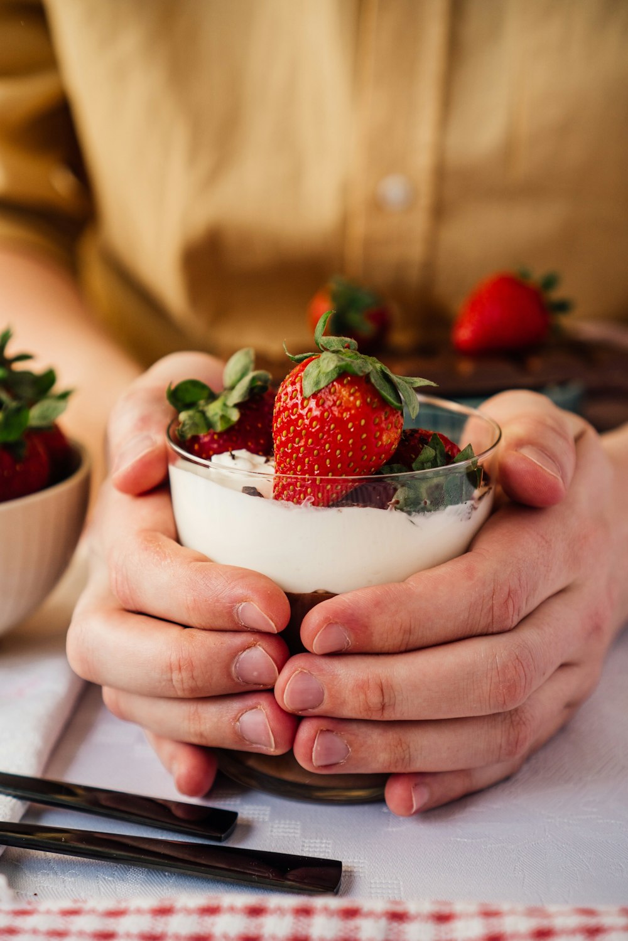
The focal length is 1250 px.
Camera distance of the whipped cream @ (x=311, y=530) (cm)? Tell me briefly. Along the camera's viewing axis, the whipped cream @ (x=311, y=530) is 34.7 centimetres out.
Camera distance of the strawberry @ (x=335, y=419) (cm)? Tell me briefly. Along the camera's viewing axis, the strawberry @ (x=335, y=419) is 34.6 centimetres out.
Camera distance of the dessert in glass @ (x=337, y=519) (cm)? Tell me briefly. Along the camera's viewing axis, the dessert in glass @ (x=337, y=519) is 34.5 centimetres out.
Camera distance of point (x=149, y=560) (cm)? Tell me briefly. Along the camera's viewing axis, point (x=149, y=560) is 37.9 centimetres out.
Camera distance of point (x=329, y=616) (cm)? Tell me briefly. Along the camera's viewing axis, point (x=329, y=616) is 35.0 centimetres out.
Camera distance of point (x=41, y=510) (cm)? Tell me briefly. Along the camera's viewing axis, point (x=41, y=510) is 44.3 centimetres out.
